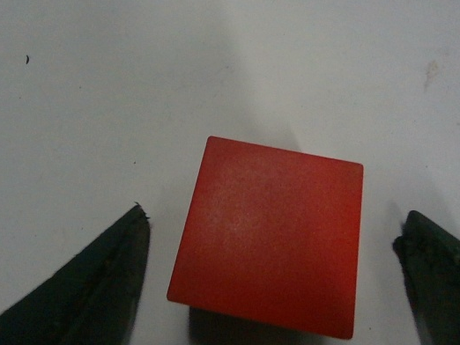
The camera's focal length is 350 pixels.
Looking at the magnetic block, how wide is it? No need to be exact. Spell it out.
Four centimetres.
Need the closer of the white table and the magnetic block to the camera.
The magnetic block.
